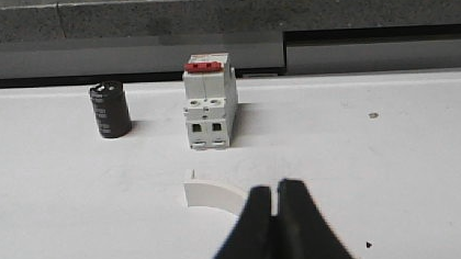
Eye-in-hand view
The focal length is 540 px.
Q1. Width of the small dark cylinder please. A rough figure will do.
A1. 0.03 m

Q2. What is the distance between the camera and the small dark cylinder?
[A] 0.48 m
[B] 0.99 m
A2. A

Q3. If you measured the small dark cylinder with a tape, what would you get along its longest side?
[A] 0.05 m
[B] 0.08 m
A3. A

